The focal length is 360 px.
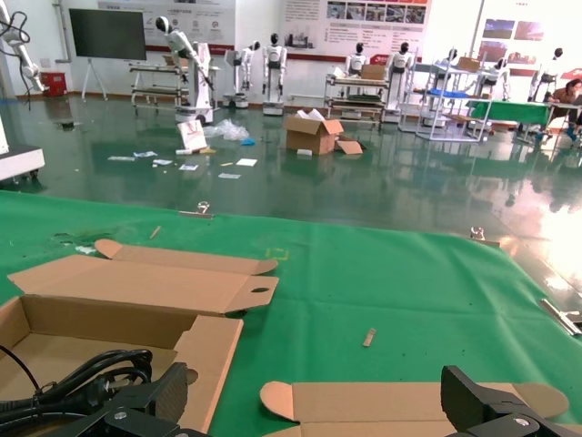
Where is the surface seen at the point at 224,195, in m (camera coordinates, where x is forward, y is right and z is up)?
(2.926, -0.563, 0.210)

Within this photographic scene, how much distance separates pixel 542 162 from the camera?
434.1cm

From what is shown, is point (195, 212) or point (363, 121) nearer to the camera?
point (195, 212)

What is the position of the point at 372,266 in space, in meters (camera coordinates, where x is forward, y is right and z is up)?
(0.615, 0.137, -0.078)

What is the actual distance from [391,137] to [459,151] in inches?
36.24

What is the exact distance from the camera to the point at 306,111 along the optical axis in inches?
211.05

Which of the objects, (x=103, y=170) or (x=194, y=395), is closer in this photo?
(x=194, y=395)

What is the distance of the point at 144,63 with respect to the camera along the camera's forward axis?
219.19 inches

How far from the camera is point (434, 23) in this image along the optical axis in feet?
16.840

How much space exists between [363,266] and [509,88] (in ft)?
19.323

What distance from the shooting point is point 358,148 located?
4.282 m

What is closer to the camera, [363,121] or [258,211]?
[258,211]

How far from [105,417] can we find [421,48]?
20.190 ft

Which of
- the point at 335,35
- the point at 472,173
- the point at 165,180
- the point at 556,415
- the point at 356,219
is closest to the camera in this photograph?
the point at 556,415

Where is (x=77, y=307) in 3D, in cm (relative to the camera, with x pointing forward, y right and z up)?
(40.6, -24.7, -9.9)

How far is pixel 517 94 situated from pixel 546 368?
6025 mm

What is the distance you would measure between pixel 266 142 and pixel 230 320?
13.635 ft

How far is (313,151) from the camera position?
4132mm

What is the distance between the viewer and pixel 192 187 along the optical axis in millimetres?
3014

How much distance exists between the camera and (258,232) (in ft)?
2.316

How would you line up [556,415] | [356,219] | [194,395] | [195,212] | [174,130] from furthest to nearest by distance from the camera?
[174,130], [356,219], [195,212], [556,415], [194,395]

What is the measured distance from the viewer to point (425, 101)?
518.7 cm

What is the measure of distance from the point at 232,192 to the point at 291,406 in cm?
270.9
